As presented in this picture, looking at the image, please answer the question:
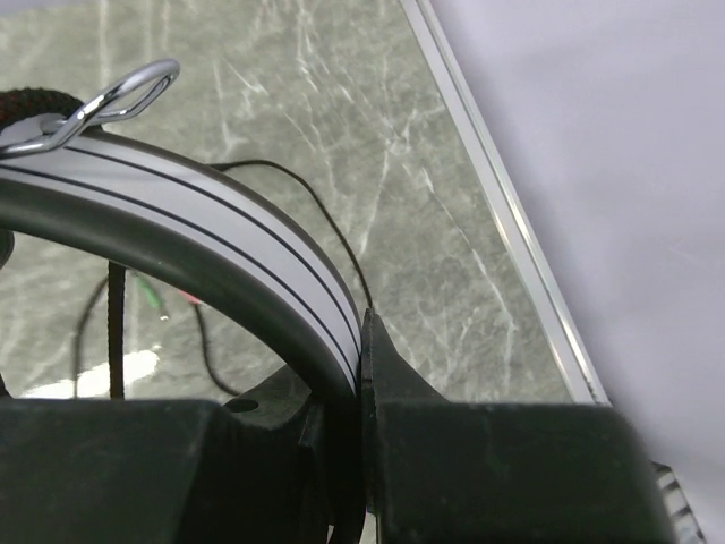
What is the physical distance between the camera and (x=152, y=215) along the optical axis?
0.073 metres

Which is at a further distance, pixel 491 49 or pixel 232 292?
pixel 491 49

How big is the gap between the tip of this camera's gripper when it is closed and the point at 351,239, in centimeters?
33.5

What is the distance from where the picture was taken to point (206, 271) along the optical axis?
7.3cm

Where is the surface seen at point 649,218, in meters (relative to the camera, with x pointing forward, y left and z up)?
(0.414, -0.262, 0.048)

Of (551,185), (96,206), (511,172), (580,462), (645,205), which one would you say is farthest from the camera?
(511,172)

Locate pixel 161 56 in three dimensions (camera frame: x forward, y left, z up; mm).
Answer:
(473, 224, 229)

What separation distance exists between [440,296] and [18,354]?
0.406 meters

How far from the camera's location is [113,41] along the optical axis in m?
0.466

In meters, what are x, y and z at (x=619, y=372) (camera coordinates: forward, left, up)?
(0.519, -0.292, -0.121)

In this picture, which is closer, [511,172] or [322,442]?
[322,442]

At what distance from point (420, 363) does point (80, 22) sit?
0.506 meters

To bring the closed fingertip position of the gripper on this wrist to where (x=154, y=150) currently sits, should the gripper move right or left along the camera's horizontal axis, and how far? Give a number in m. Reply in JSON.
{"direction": "left", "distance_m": 0.036}

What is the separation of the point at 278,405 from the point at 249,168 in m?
0.432

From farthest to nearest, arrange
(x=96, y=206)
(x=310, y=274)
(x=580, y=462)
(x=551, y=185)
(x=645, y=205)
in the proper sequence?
(x=551, y=185), (x=645, y=205), (x=310, y=274), (x=96, y=206), (x=580, y=462)

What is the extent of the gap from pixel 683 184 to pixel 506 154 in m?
0.219

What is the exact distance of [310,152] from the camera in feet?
1.604

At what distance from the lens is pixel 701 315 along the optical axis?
0.400m

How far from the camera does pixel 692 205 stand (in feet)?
1.220

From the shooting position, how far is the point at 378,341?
0.115 m

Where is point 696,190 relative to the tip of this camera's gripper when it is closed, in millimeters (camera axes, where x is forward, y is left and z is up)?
(215, -275, 84)

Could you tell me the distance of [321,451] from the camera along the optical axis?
0.068m

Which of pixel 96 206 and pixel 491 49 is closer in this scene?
pixel 96 206

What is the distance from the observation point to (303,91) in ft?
1.642

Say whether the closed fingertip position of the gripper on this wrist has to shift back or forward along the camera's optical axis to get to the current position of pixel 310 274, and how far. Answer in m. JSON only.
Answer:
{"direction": "back", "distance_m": 0.054}

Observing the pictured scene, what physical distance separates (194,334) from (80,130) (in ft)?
1.253

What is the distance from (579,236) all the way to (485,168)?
0.135 m
